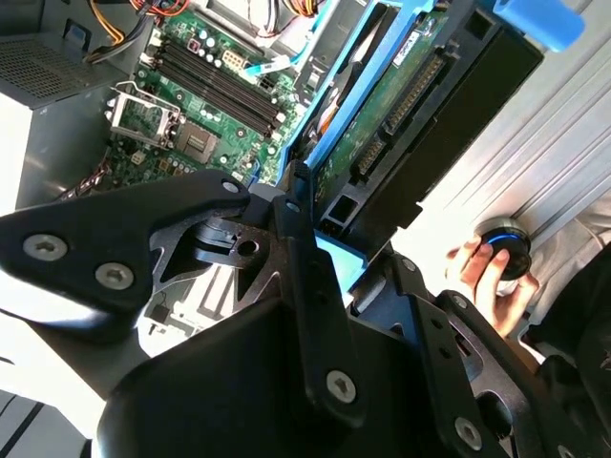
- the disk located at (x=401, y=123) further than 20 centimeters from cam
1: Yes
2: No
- 2
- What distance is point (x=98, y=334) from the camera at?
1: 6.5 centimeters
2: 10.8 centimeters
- 1
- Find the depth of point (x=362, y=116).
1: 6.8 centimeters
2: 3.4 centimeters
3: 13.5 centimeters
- 3
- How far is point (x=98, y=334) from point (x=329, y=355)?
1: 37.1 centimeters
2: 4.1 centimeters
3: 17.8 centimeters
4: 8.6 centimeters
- 2
